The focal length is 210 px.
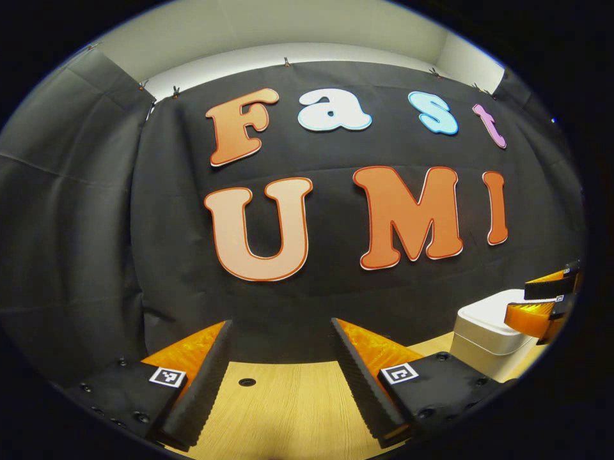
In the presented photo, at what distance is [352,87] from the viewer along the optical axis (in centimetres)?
58.0

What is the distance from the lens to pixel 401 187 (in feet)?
1.75

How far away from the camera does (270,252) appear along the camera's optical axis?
0.54 meters

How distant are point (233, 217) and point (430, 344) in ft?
2.65

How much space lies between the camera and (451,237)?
1.692 ft

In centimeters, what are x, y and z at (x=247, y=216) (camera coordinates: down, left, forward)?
(-4.4, 16.6, 55.3)

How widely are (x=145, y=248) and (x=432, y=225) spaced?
85.4 cm

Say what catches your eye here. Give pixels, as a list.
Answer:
- tabletop [284,409]

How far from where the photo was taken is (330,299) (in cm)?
53.0

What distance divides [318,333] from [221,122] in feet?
2.78

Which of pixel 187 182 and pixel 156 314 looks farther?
pixel 187 182

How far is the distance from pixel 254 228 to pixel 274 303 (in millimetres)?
249

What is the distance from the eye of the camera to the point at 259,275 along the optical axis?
0.54m

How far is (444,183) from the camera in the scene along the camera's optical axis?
0.53 meters

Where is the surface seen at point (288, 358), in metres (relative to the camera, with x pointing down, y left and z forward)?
(0.465, 0.044, 0.532)

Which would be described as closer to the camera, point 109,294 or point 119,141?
point 109,294

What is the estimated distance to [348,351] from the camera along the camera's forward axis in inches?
3.77
